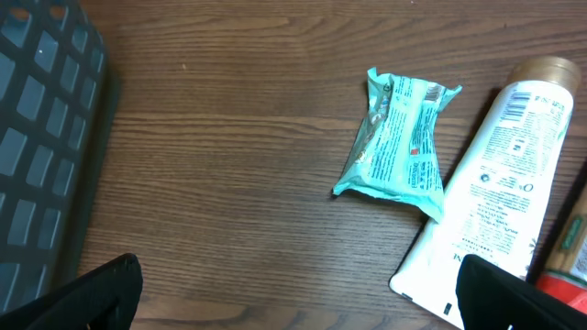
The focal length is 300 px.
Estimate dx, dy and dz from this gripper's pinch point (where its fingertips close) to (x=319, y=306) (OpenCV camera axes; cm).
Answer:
(1.9, 6.9, 12.1)

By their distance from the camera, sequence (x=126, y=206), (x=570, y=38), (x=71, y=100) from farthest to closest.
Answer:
(x=570, y=38)
(x=126, y=206)
(x=71, y=100)

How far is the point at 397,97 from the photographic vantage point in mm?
239

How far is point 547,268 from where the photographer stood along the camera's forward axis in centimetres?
20.4

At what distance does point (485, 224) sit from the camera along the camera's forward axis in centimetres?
20.4

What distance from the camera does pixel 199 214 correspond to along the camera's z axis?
247 mm

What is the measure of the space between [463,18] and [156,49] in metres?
0.321

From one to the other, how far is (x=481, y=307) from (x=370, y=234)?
6.25 inches

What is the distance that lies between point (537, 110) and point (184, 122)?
0.937 feet

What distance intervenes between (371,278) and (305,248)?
53 mm

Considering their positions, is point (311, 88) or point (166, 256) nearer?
point (166, 256)

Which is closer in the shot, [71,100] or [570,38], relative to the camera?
[71,100]

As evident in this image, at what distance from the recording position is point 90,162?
0.833 feet

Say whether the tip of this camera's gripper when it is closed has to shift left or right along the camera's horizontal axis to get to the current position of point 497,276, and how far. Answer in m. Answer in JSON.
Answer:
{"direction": "right", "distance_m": 0.052}

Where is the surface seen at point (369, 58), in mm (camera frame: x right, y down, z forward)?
(73, -106, 292)

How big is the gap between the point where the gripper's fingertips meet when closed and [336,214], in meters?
0.148

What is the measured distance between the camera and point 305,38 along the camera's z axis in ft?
1.004

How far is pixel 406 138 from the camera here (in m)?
0.227

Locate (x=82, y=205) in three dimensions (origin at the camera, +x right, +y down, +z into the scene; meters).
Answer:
(-0.176, 0.033, 0.244)

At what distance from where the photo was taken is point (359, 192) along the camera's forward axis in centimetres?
24.4

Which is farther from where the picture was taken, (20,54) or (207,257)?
(207,257)

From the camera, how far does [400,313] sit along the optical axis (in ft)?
0.693

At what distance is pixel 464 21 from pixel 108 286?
362mm

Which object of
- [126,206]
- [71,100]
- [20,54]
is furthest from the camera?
[126,206]

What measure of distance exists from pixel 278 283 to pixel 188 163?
0.129m

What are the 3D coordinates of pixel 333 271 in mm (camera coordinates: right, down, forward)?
(29, 80, 224)

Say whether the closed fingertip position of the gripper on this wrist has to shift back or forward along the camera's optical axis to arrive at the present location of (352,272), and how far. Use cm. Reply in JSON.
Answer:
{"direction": "forward", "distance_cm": 12.8}
